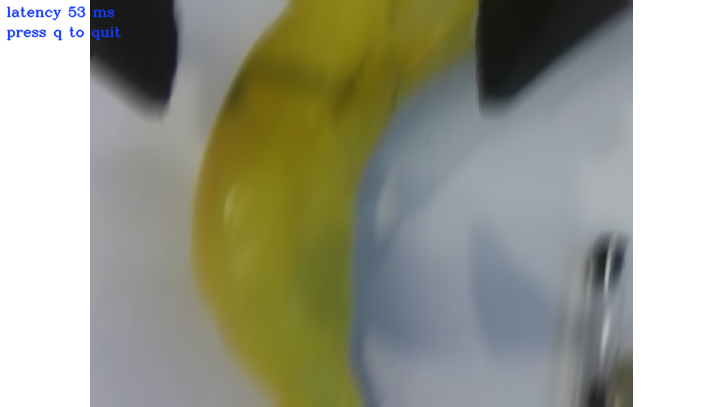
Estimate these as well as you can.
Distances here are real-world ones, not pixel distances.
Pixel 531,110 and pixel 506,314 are 6.3 centimetres apart.
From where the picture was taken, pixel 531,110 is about 17.8 centimetres away.
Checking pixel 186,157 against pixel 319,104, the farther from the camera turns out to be pixel 186,157.
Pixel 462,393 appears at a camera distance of 14.2 centimetres.
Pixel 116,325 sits 13.2 centimetres from the camera.
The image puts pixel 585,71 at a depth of 18.7 centimetres.
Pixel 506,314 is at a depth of 15.2 centimetres.
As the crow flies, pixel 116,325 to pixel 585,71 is 15.3 centimetres.
